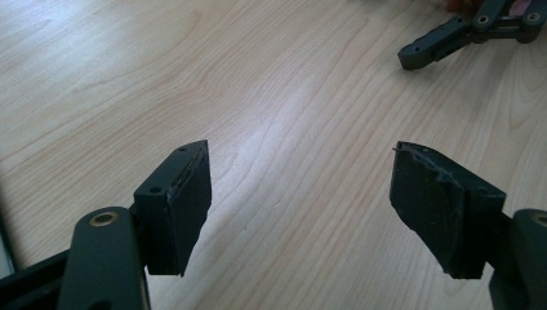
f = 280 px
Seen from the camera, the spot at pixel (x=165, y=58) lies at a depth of 0.178 meters.
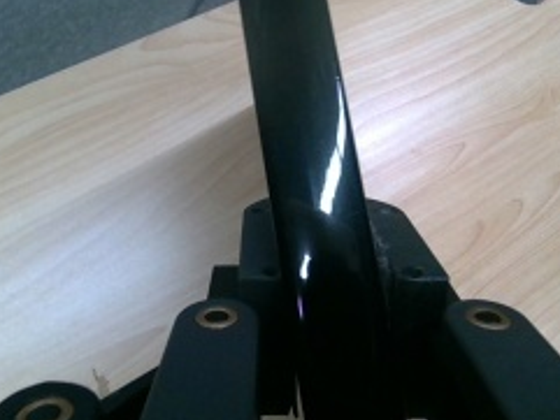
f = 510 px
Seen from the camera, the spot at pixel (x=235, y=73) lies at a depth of 0.385 meters.
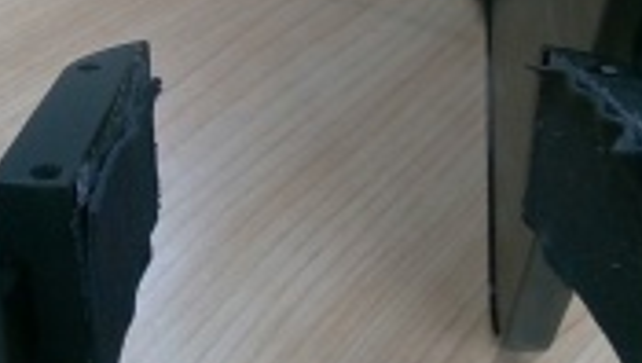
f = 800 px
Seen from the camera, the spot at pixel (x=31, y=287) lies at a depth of 0.075 meters.
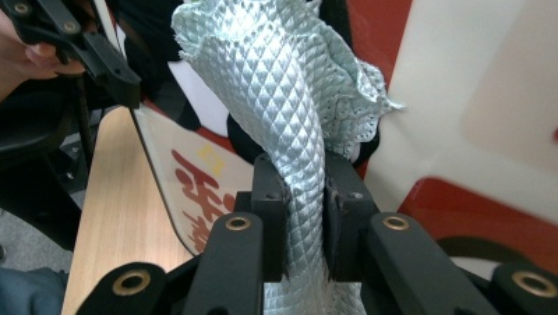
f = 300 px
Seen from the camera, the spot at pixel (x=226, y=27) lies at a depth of 0.076 meters.
